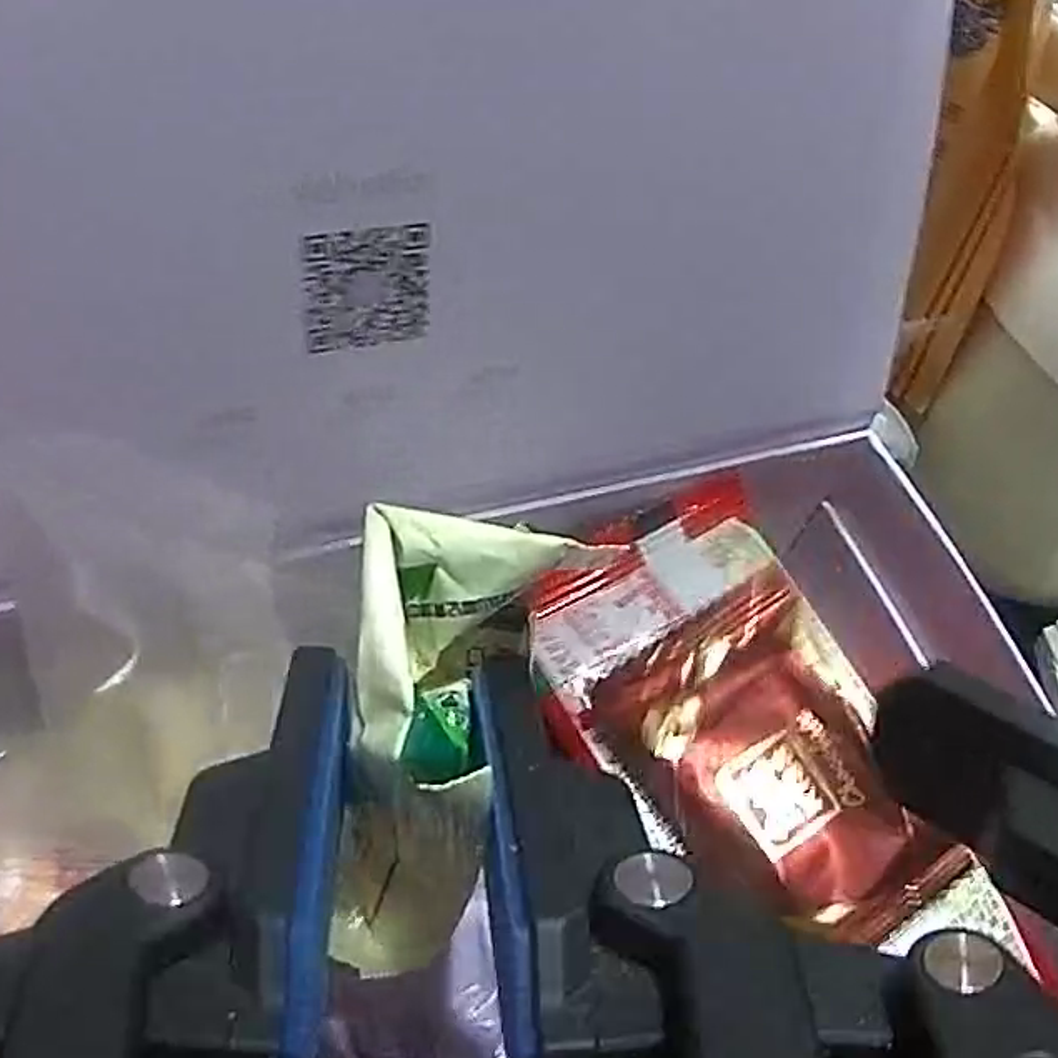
- To grasp the QR code at x=362, y=279, what opening width is needed?
- Looks like 0.019 metres.
- Seen from the camera, which is farther off, the QR code at x=362, y=279 or the green packet at x=445, y=587?
- The QR code sits farther back.
